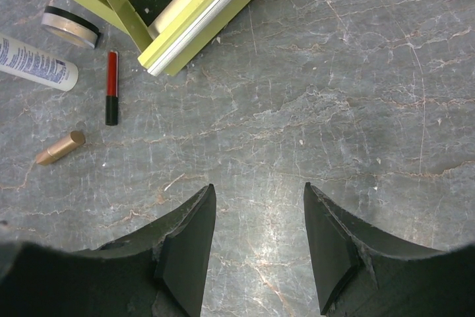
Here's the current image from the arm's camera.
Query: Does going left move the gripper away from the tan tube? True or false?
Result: false
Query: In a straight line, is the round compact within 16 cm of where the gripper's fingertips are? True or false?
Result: false
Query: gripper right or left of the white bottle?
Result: right
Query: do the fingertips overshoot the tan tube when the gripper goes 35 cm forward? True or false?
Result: true
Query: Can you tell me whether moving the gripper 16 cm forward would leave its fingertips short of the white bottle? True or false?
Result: true
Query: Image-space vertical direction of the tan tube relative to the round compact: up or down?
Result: down
